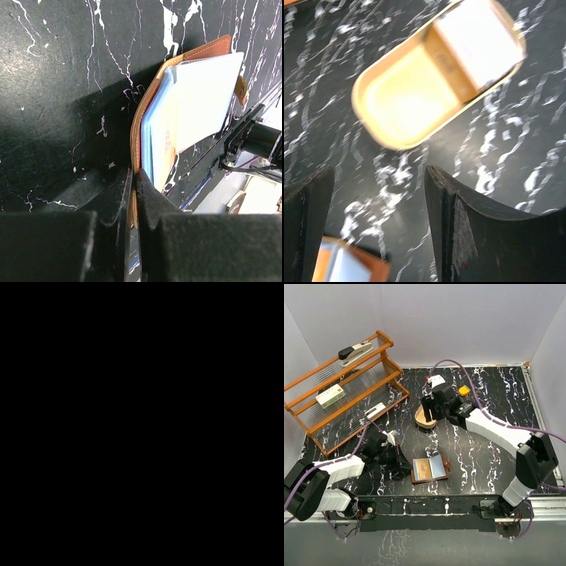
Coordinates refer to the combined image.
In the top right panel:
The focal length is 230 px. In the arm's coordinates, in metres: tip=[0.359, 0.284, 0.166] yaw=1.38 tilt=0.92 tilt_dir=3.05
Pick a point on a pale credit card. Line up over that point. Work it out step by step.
Pale credit card: pixel (476, 41)
Going straight down, the gripper lands at: (396, 159)
Error right in the picture ≈ 0.085 m
Error up in the picture ≈ 0.120 m
Picture right, in the arm's axes = (cos(yaw), sin(yaw)) = (cos(1.38), sin(1.38)) = (0.190, 0.982)
Picture up, in the arm's axes = (-sin(yaw), cos(yaw)) = (-0.982, 0.190)
Move = error right × picture right + error up × picture up = 0.085 × (0.190, 0.982) + 0.120 × (-0.982, 0.190) = (-0.102, 0.106) m
Goal = tip + move = (0.359, 0.284) + (-0.102, 0.106) = (0.257, 0.390) m
Length of the move = √((-0.102)² + 0.106²) = 0.147 m
Lined up before moving (within 0.02 m)? 0.147 ≥ 0.02, so no
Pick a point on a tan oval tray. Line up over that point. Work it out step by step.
Tan oval tray: pixel (402, 100)
Going straight down, the gripper lands at: (396, 159)
Error right in the picture ≈ 0.009 m
Error up in the picture ≈ 0.075 m
Picture right, in the arm's axes = (cos(yaw), sin(yaw)) = (cos(1.38), sin(1.38)) = (0.190, 0.982)
Picture up, in the arm's axes = (-sin(yaw), cos(yaw)) = (-0.982, 0.190)
Move = error right × picture right + error up × picture up = 0.009 × (0.190, 0.982) + 0.075 × (-0.982, 0.190) = (-0.072, 0.023) m
Goal = tip + move = (0.359, 0.284) + (-0.072, 0.023) = (0.287, 0.307) m
Length of the move = √((-0.072)² + 0.023²) = 0.076 m
Lined up before moving (within 0.02 m)? 0.076 ≥ 0.02, so no
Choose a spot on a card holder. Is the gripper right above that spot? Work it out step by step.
Card holder: pixel (358, 267)
Going straight down, the gripper lands at: (396, 159)
Error right in the picture ≈ -0.049 m
Error up in the picture ≈ -0.141 m
Picture right, in the arm's axes = (cos(yaw), sin(yaw)) = (cos(1.38), sin(1.38)) = (0.190, 0.982)
Picture up, in the arm's axes = (-sin(yaw), cos(yaw)) = (-0.982, 0.190)
Move = error right × picture right + error up × picture up = -0.049 × (0.190, 0.982) + (-0.141) × (-0.982, 0.190) = (0.129, -0.075) m
Goal = tip + move = (0.359, 0.284) + (0.129, -0.075) = (0.488, 0.209) m
Length of the move = √(0.129² + (-0.075)²) = 0.149 m
Lined up (within 0.02 m)? 0.149 ≥ 0.02, so no
